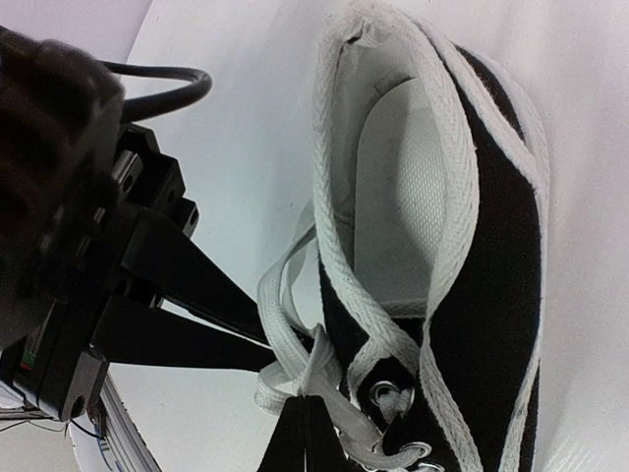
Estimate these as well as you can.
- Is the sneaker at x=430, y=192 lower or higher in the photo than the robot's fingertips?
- higher
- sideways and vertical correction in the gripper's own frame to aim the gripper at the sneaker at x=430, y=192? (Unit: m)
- right 0.043m, up 0.053m
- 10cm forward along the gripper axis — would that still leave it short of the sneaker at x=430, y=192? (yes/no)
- no
